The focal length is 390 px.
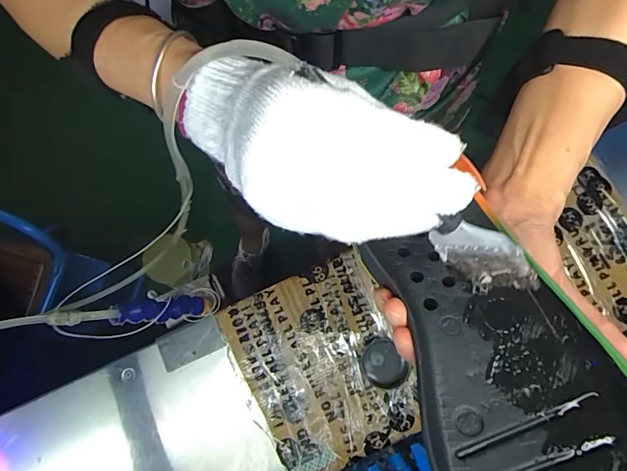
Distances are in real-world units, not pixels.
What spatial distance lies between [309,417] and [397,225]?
0.390m

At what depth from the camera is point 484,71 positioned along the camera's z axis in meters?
0.369

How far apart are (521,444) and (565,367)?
1.77 inches

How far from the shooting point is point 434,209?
0.200m

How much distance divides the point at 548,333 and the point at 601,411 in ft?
0.131

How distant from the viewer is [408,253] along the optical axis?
0.812ft

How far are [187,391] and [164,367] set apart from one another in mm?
44

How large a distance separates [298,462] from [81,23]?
0.505 m

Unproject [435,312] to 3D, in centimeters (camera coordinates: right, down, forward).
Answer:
(6.9, 4.4, 22.7)

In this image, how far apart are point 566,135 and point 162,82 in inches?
10.27

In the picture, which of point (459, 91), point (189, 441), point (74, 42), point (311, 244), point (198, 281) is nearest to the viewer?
point (74, 42)

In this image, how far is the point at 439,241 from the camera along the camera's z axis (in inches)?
9.10

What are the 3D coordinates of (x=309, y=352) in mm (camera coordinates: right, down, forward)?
(-6, 154, 519)

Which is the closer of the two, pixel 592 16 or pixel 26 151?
pixel 592 16

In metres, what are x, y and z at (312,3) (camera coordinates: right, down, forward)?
(-0.001, -0.131, 0.222)

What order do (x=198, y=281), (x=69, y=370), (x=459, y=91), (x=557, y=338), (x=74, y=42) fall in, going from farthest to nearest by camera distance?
1. (x=69, y=370)
2. (x=198, y=281)
3. (x=459, y=91)
4. (x=74, y=42)
5. (x=557, y=338)

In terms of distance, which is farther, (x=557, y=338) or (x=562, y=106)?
(x=562, y=106)

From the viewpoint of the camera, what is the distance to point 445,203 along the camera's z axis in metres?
0.199

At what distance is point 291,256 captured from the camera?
4.347 ft

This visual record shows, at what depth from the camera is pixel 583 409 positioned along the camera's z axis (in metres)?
0.193

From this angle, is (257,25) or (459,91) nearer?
(257,25)

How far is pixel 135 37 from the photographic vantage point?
248 mm

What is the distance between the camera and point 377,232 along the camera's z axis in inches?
7.70
